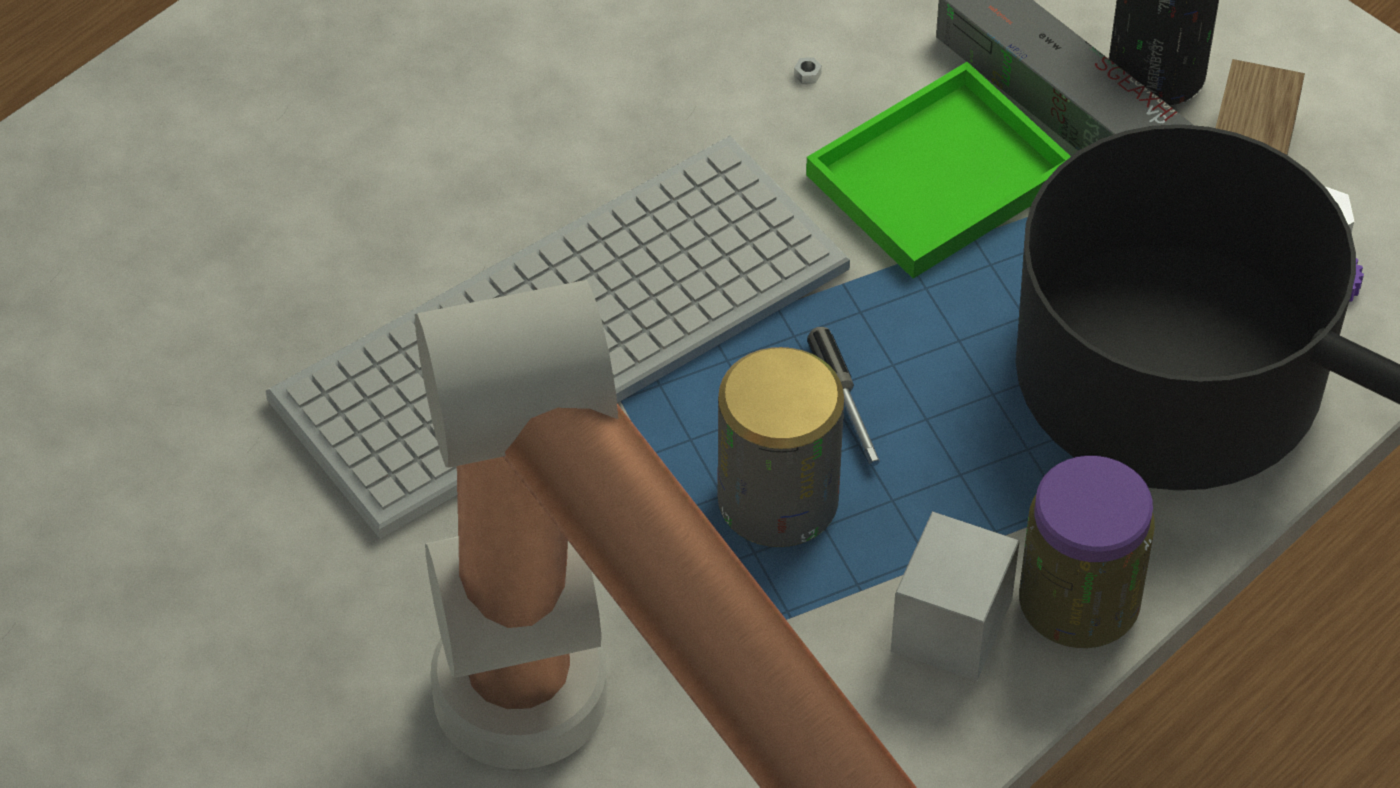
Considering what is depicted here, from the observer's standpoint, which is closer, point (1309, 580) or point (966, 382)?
point (966, 382)

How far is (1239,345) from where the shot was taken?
7.376ft

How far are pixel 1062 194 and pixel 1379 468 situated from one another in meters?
0.95

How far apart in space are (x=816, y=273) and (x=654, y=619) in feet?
1.95

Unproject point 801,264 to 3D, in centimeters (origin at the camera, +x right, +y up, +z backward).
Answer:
(6.5, 8.2, -227.1)

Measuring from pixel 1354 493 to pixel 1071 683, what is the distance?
101.3 centimetres

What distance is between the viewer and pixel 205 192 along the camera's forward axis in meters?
2.33

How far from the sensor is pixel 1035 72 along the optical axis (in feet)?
7.67

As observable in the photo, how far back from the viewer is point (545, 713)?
204.9cm

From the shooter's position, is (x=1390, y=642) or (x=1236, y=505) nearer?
(x=1236, y=505)

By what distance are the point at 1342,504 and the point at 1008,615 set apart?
0.98 metres

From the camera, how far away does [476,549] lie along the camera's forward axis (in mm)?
1890

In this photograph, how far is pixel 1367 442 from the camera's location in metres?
2.21

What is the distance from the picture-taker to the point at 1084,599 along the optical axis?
6.787 feet

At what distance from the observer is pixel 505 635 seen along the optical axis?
1.98 m

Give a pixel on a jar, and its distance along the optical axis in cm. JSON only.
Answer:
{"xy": [1086, 552], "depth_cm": 203.6}

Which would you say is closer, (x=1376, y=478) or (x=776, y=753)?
(x=776, y=753)

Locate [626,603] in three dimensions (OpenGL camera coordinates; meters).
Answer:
(-0.036, -0.101, -1.723)

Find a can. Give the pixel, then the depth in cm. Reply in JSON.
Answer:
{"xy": [779, 446], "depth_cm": 207.4}
